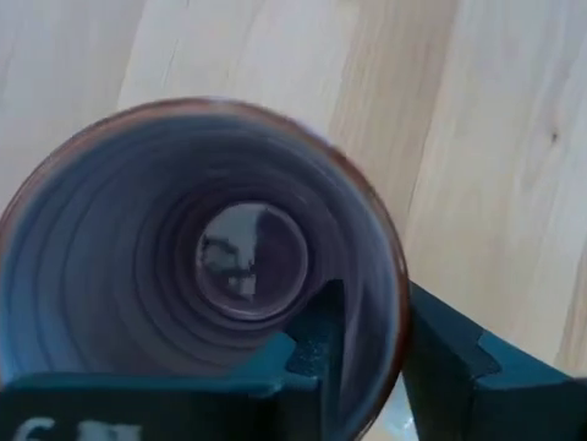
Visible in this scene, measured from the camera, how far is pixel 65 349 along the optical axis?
0.348 ft

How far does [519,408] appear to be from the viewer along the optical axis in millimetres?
44

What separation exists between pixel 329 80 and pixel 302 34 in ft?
0.08

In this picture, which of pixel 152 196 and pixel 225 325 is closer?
pixel 152 196

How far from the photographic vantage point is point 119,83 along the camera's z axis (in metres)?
0.18

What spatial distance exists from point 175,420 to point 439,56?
0.646ft

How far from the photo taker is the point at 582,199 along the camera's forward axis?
0.621 feet

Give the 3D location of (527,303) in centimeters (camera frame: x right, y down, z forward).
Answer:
(11.8, 4.2, 18.9)

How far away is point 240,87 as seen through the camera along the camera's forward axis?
7.27 inches

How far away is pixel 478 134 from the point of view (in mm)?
188

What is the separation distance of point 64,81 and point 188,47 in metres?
0.06

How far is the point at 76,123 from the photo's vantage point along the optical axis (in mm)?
183

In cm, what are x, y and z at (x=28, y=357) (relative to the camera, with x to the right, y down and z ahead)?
(-6.1, 3.2, 9.7)

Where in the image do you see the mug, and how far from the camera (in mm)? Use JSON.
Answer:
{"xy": [191, 256], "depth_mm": 176}

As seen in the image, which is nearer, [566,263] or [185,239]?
[185,239]

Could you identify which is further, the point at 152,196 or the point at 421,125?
the point at 421,125

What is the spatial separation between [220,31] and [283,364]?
16.7 cm

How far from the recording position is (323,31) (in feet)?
0.61
